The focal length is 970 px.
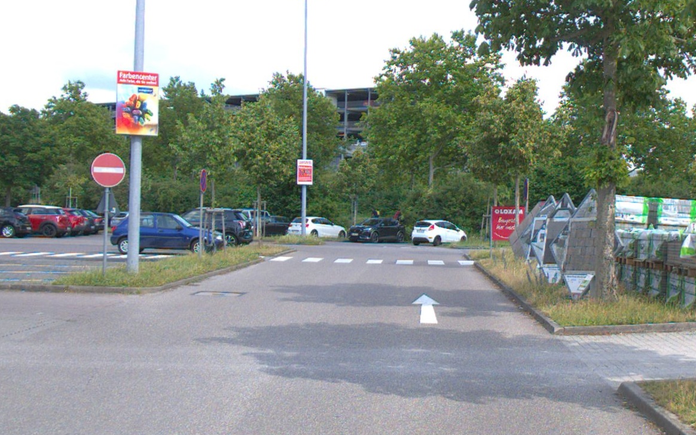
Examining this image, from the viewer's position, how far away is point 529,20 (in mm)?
14547

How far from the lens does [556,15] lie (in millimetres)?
13682

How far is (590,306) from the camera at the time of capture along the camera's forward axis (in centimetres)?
1365

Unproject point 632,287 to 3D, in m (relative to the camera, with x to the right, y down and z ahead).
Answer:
(4.95, 1.17, 16.50)

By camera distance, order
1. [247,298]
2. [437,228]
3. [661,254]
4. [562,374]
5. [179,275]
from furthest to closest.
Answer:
[437,228] → [179,275] → [247,298] → [661,254] → [562,374]

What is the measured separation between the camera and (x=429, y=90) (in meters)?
75.3

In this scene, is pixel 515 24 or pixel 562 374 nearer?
pixel 562 374

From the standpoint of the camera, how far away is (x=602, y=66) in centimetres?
1556

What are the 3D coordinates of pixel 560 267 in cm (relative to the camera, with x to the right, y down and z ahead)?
(400, 90, 1795)

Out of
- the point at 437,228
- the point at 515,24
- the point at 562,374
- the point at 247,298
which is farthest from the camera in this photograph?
the point at 437,228

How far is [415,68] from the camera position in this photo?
75.3m

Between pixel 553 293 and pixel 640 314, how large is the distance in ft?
11.5

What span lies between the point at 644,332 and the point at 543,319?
73.5 inches

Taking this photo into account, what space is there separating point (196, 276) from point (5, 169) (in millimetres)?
37405

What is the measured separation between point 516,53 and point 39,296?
9072 mm

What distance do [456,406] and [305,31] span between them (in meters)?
43.6

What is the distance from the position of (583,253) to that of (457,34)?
200 ft

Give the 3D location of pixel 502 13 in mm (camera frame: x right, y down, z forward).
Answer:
(2296, -2899, 14219)

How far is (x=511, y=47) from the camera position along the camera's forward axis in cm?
1621

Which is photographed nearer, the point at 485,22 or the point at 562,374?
the point at 562,374

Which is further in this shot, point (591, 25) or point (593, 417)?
point (591, 25)

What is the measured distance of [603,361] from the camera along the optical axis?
1005cm

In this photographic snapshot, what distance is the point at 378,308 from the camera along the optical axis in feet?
51.7
